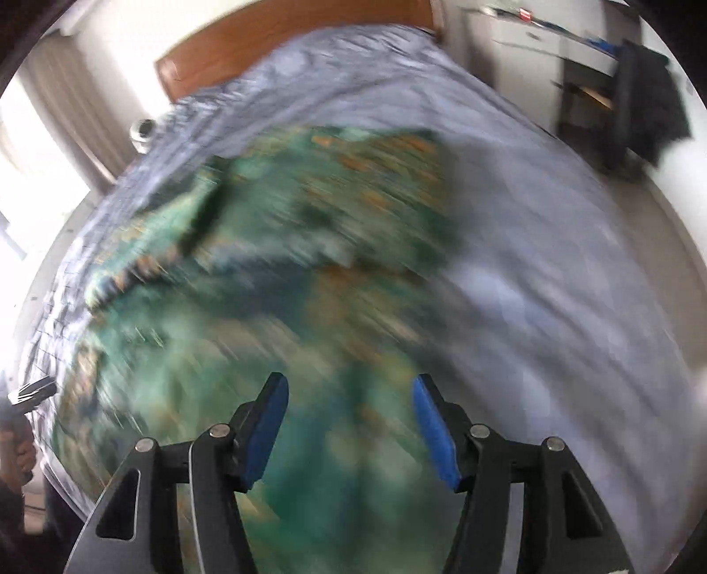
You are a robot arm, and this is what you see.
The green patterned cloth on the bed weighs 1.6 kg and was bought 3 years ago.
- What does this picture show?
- A slightly blurry view of a bed with a green patterned cloth lying across its grey-blue sheet, with black and blue gripper fingers in front.
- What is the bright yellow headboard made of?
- The headboard is brown, and looks like wood.
- Estimate the distance between the camera and the garment at (274, 283). No need to be exact. Reply in plain English.
- The distance between the camera and the garment at (274, 283) comes out to 9 inches.
- Estimate depth: the bedspread at (553, 274). No need to be exact. Reply in plain English.
- The bedspread at (553, 274) has a depth from the camera of 7 inches.
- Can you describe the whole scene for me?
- A bedroom is seen through a wide-angle lens, with a bed covered in a grey-blue sheet and a large green patterned cloth spread over it. A white desk and a chair with dark clothing on it stand in the upper right, and a curtain hangs by a bright window on the left. Black gripper fingers with blue pads reach in from the bottom, and a hand holding a dark device is at the left edge.
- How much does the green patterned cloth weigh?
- 1.6 kg
